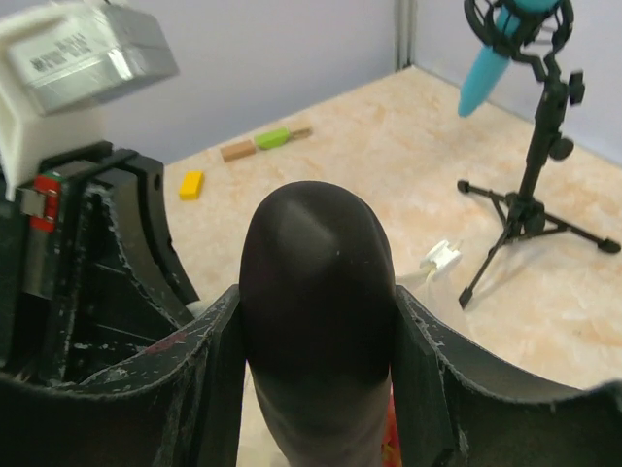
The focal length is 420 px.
[INFO] depth at the surface at 604,302: 411 mm
[INFO] distance between the surface at 610,139 and the surface at 383,134: 329 mm
[INFO] the surface at 610,139 depth from viewpoint: 577 mm
